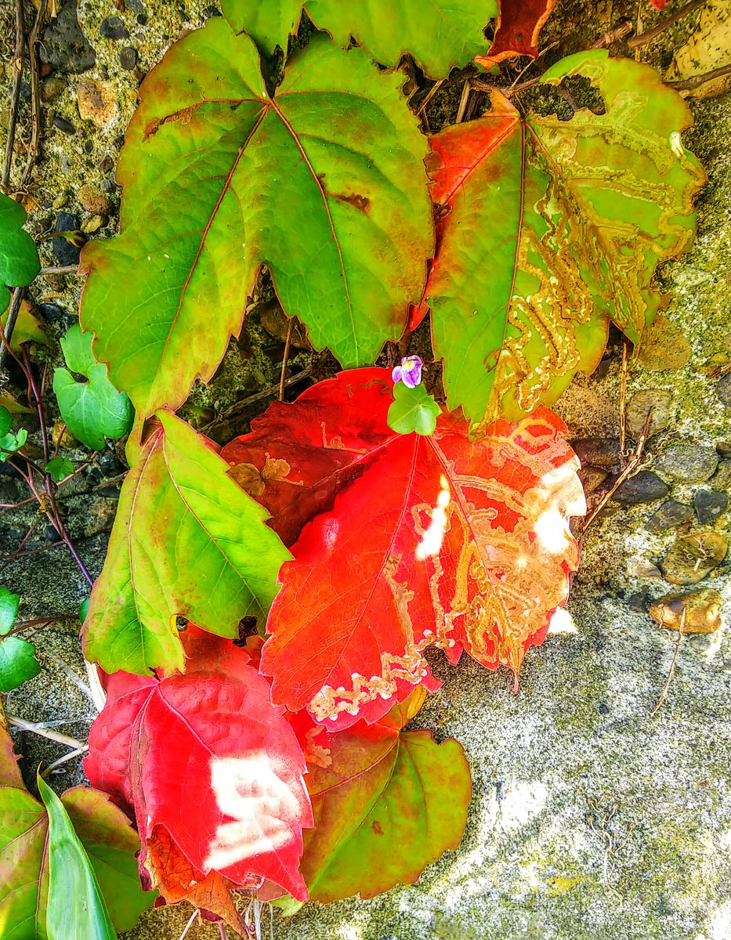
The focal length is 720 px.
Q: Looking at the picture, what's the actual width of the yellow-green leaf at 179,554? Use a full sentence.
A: The yellow-green leaf at 179,554 has a width of 63 millimeters.
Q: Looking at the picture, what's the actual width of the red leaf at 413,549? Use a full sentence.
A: The red leaf at 413,549 has a width of 107 millimeters.
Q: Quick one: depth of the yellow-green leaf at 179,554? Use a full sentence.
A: Along the camera's viewing axis, the yellow-green leaf at 179,554 is 195 millimeters out.
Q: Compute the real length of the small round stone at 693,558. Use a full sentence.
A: The maximum extent of the small round stone at 693,558 is roughly 23 millimeters.
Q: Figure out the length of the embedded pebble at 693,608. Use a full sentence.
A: Measured end to end, the embedded pebble at 693,608 is approximately 23 millimeters.
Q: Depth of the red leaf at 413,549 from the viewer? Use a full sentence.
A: The depth of the red leaf at 413,549 is 201 millimeters.
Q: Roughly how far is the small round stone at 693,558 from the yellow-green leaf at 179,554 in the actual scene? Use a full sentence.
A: The 3D distance between the small round stone at 693,558 and the yellow-green leaf at 179,554 comes to 162 millimeters.
